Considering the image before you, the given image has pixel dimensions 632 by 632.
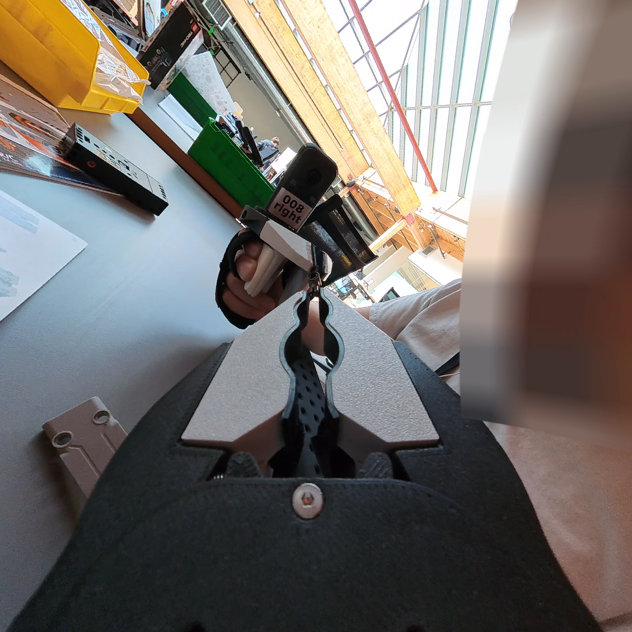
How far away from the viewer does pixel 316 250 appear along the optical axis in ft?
0.595

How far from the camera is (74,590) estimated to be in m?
0.043

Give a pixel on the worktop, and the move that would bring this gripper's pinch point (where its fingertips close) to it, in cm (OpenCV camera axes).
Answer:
[137, 273], offset (-17.5, -2.7, 10.7)

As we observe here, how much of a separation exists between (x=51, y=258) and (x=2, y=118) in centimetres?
18.4

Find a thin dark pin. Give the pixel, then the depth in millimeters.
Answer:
[313, 277], 158 millimeters

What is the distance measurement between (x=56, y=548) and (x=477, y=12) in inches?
272.33

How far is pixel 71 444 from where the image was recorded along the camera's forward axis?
0.127 meters

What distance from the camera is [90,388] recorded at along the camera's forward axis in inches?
6.24

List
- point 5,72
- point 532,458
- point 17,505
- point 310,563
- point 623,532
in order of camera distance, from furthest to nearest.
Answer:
point 5,72, point 532,458, point 623,532, point 17,505, point 310,563

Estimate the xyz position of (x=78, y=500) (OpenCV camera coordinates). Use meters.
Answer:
(-0.110, 0.085, 0.123)

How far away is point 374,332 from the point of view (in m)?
0.100

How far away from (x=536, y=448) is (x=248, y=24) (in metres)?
7.447

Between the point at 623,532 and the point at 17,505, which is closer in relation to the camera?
the point at 17,505

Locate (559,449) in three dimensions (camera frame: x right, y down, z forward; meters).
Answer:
(0.214, 0.117, 0.233)

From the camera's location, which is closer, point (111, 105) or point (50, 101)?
point (50, 101)

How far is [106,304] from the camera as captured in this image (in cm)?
20.7

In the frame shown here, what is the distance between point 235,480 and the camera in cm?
5.4

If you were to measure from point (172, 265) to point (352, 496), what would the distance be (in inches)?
13.30

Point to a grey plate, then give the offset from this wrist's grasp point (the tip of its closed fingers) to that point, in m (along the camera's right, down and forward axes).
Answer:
(82, 441), offset (-0.113, 0.075, -0.024)

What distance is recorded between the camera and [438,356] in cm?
36.2
